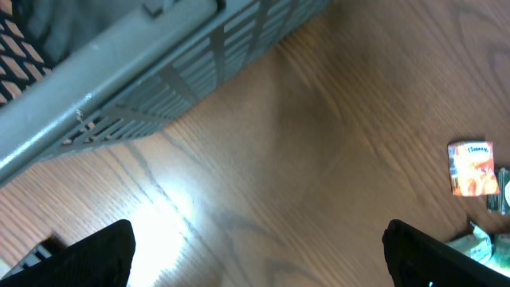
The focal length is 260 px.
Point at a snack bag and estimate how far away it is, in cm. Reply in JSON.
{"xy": [470, 154], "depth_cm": 35.4}
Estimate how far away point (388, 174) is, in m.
0.374
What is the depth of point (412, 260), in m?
0.075
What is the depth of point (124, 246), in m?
0.092
